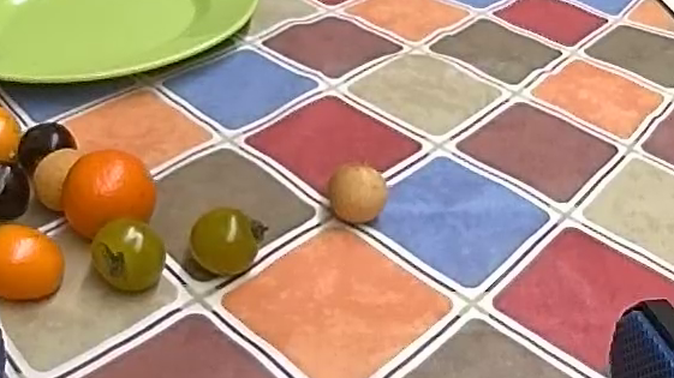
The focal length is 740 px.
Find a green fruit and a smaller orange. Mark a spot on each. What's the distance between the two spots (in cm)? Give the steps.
Green fruit: pixel (126, 250), depth ≈ 27.0 cm
Smaller orange: pixel (19, 265), depth ≈ 26.3 cm
Difference across the image ≈ 4.2 cm
Depth difference = 27.0 − 26.3 = 0.7 cm
Straight-line distance = √(difference across the image² + depth difference²) = √(4.2² + 0.7²) = 4.3 cm
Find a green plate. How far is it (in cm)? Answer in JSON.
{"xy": [100, 11], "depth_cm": 50.1}
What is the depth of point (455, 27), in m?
0.490
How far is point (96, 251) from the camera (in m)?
0.275
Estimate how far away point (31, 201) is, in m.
0.327
